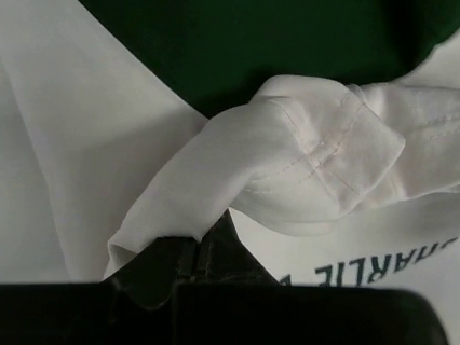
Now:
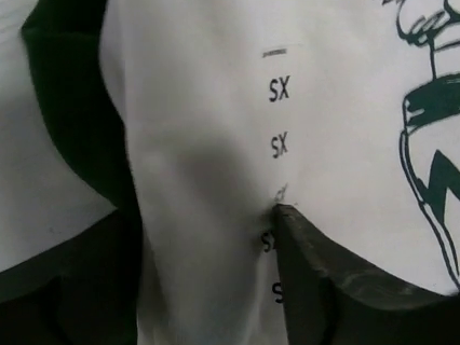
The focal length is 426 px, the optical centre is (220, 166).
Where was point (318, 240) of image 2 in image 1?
on the gripper
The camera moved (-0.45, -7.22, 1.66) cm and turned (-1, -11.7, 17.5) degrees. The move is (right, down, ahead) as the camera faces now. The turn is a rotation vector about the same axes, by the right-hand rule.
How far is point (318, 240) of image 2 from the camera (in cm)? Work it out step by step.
Match in image 1: it moves with the camera, so can't triangulate
Depth ≈ 10.5 cm
